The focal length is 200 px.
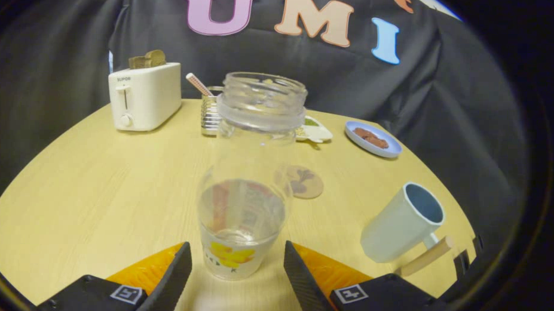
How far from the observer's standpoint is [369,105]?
877 mm

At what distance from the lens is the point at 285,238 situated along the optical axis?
21.3 cm

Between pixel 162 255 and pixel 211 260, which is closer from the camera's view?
pixel 162 255

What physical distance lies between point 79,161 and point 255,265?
0.389 meters

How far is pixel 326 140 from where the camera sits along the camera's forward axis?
0.485 m

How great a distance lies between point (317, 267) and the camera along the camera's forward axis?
0.102m

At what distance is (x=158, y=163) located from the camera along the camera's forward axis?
28.7cm

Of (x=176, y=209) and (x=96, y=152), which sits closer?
(x=176, y=209)

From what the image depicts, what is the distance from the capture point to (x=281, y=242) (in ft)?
0.679

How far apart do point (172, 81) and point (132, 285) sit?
484 mm

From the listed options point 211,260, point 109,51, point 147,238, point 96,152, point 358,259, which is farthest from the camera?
point 109,51

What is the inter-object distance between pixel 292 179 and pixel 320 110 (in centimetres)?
65.0

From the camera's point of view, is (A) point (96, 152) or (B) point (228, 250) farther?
(A) point (96, 152)

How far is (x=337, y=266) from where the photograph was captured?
10.0 cm

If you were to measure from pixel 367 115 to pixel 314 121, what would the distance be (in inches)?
20.02

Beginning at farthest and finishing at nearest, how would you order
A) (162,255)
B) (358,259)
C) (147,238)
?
(358,259) → (147,238) → (162,255)

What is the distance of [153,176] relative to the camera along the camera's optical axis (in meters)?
0.257

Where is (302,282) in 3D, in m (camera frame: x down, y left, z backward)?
(0.084, -0.019, -0.092)

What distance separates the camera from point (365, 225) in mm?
253

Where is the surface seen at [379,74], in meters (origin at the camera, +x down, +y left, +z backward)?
(-0.461, -0.522, -0.799)

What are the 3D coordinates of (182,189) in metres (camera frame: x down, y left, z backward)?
(0.054, 0.132, -0.249)

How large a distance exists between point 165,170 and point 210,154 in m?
0.089

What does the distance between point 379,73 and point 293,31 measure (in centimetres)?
47.1
